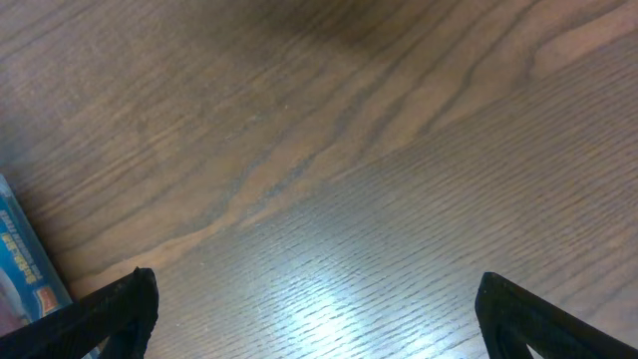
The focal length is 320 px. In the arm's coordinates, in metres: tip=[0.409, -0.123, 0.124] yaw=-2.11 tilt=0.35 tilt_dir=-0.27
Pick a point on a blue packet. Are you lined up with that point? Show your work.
Blue packet: at (34, 294)
Going straight down, the gripper lands at: (335, 210)
Gap right in the picture ~ -0.221 m
Gap up in the picture ~ -0.066 m
Picture right, in the arm's axes = (cos(yaw), sin(yaw)) = (cos(-2.11), sin(-2.11)) = (-0.513, -0.858)
Picture up, in the arm's axes = (-sin(yaw), cos(yaw)) = (0.858, -0.513)
Move = gap right * picture right + gap up * picture up = -0.221 * (-0.513, -0.858) + (-0.066) * (0.858, -0.513) = (0.057, 0.223) m
Goal = tip + move = (0.409, -0.123) + (0.057, 0.223) = (0.466, 0.100) m
Distance to move = sqrt(0.057**2 + 0.223**2) = 0.230 m
Lined up (within 0.02 m)? 0.230 >= 0.02, so no
